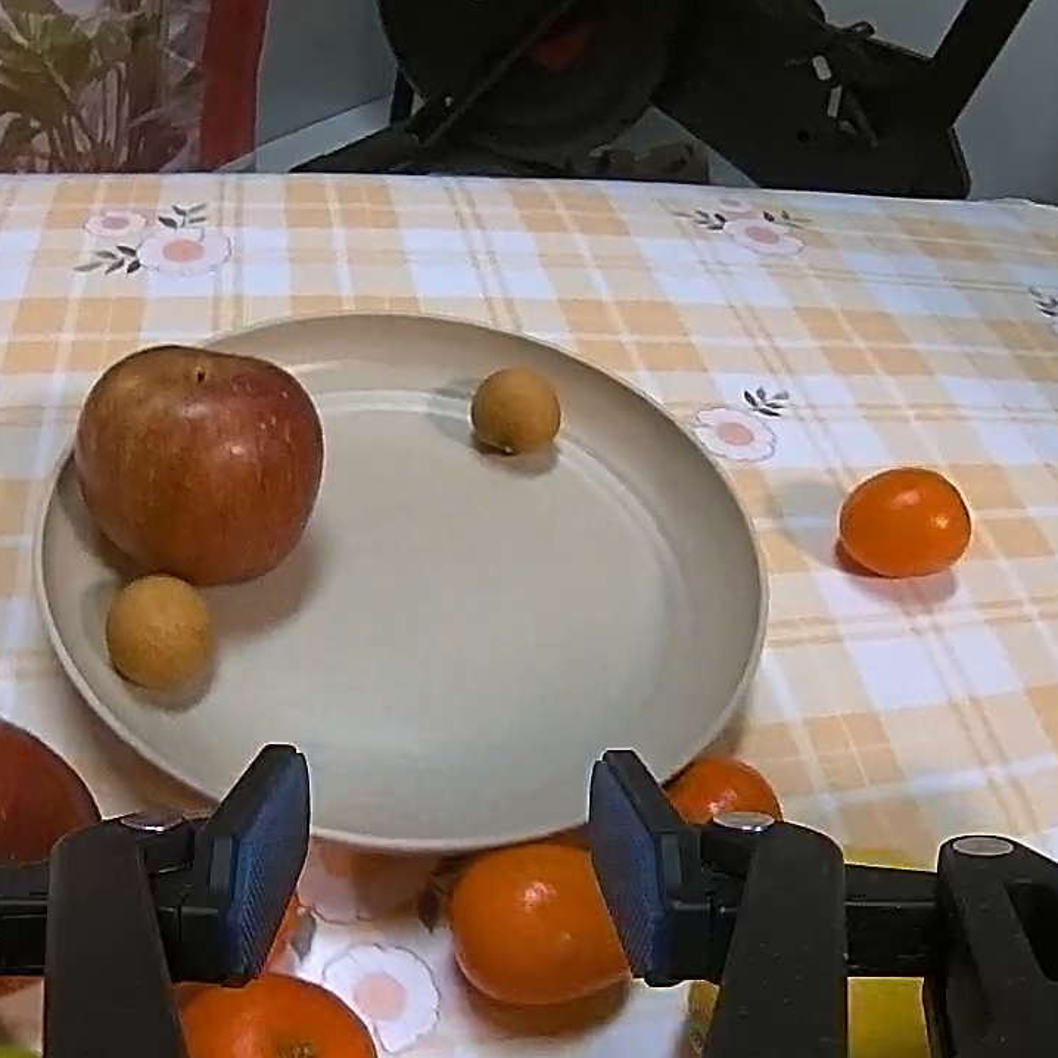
Question: If this photo were mirrored by mistake, on which side of the orange fruit @ 535,934 would the red apple @ 199,456 appear, left or right?
Answer: right

Question: Say someone nudges the red apple @ 199,456 straight toward the middle of the picture. Would it slide right or left?
Answer: right

Question: If the camera may only move in a straight line, which of the red apple @ 199,456 or the exercise bike @ 542,11 is the longer trip to bump?
Answer: the exercise bike

Question: If a sonar at the camera pinged, whose echo would come back first, the exercise bike @ 542,11 or the orange fruit @ 535,934?
Answer: the orange fruit

Question: If a horizontal line swept up the image from its bottom edge, which would it touch first, the red apple @ 199,456 or the exercise bike @ 542,11?
Answer: the red apple

